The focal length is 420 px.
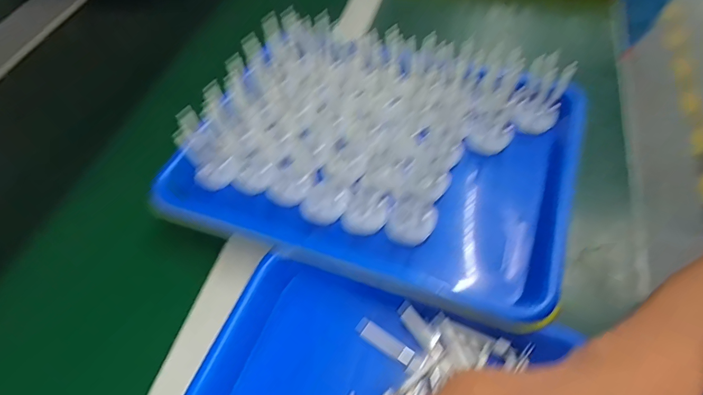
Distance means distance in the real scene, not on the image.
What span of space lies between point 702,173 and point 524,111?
3.324 ft

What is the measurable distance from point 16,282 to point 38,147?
0.203 m

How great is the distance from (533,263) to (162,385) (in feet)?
0.937

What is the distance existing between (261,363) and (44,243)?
1.775 feet

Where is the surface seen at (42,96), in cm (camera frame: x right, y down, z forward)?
(-46.1, -15.1, 64.5)

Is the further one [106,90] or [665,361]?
[106,90]

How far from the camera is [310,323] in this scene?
31.1cm

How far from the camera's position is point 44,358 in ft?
2.020

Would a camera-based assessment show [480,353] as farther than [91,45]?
No

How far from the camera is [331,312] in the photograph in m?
0.312

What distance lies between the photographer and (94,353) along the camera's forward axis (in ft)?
2.146

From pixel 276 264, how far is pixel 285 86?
0.172 metres

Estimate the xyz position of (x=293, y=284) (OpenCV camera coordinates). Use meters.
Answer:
(-0.042, 0.064, 0.312)

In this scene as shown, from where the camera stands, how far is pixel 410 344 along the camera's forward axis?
294 millimetres

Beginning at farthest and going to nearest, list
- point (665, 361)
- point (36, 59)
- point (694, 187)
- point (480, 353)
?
1. point (694, 187)
2. point (36, 59)
3. point (480, 353)
4. point (665, 361)

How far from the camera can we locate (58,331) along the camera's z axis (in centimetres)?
63.9

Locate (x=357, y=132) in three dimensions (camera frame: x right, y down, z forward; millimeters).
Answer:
(5, -59, 380)

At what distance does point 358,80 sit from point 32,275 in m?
0.589

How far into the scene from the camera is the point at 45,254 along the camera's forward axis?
0.657m

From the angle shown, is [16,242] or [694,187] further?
[694,187]

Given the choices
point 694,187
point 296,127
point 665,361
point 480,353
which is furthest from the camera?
point 694,187

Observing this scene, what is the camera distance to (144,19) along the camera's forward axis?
67.1 cm

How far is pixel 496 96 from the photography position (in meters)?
0.367
